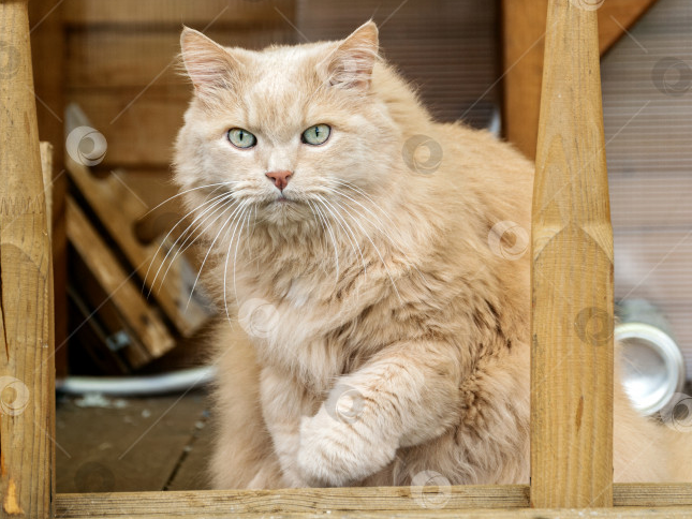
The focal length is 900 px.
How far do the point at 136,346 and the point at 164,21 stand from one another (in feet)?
4.08

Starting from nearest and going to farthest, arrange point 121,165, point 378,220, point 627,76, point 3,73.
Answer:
1. point 3,73
2. point 378,220
3. point 627,76
4. point 121,165

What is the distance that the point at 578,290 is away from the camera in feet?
4.37

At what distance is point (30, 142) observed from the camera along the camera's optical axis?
4.23ft

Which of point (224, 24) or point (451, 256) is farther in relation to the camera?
point (224, 24)

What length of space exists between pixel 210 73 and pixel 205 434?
157 cm

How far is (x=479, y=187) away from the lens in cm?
187

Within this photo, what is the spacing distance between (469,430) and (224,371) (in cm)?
67

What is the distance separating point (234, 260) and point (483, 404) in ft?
1.88

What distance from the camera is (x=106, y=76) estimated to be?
11.3 feet

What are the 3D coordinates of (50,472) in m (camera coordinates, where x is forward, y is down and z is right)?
(1.35, 0.32, -0.45)

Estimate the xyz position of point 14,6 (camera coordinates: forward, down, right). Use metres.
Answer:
(1.27, -0.36, -0.47)

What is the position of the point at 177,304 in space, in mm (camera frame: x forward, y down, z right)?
(3492, 174, -659)

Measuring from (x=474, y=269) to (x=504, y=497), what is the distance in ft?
1.55

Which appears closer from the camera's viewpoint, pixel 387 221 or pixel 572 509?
pixel 572 509

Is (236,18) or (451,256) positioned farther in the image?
(236,18)

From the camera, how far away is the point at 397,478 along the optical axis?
1801 mm

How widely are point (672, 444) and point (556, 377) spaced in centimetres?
93

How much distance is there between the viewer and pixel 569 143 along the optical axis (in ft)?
4.27

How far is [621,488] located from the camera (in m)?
1.44

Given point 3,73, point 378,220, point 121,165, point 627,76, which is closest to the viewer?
point 3,73

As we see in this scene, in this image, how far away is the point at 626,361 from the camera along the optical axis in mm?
2625

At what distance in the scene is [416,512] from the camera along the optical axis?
53.8 inches
